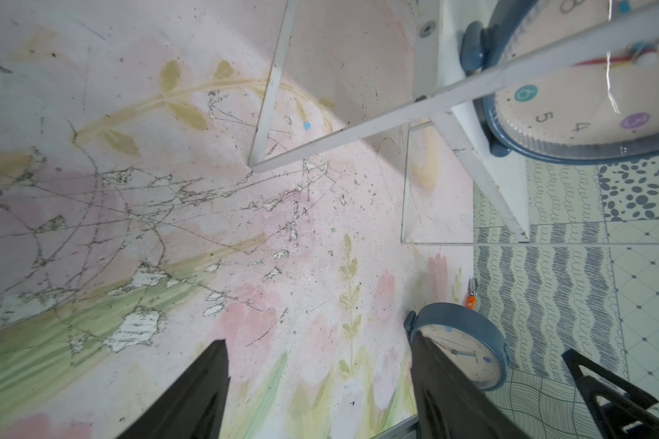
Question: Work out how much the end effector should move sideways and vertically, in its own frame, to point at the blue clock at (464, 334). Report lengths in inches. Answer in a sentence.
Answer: Move the gripper 7.4 inches right and 7.6 inches down.

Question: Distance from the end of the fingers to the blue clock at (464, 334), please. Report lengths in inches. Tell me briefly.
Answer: About 12.3 inches straight-line.

